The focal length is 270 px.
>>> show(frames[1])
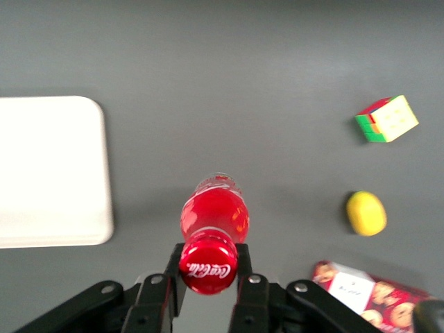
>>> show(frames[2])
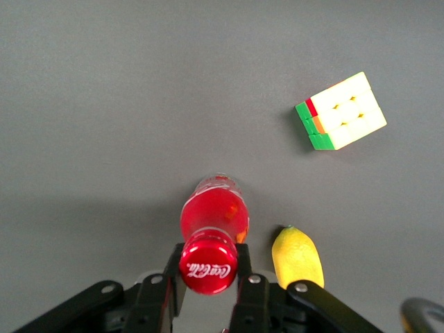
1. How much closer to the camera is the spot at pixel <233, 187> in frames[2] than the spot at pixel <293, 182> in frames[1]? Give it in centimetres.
26.5 cm
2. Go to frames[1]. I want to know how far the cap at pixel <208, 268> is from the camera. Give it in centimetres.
12.4 cm
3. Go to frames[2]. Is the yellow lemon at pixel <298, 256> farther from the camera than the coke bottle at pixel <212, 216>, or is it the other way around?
The yellow lemon
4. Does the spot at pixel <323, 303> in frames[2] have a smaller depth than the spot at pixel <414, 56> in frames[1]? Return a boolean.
True
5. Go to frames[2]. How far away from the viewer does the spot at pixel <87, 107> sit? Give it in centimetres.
29.4 cm
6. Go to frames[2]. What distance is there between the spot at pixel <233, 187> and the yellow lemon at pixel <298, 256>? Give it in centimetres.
10.7 cm
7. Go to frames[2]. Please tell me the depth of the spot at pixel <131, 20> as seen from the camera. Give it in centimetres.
28.8 cm
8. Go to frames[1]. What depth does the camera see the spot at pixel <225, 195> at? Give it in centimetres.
18.7 cm
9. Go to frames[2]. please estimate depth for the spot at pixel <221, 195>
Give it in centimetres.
18.4 cm
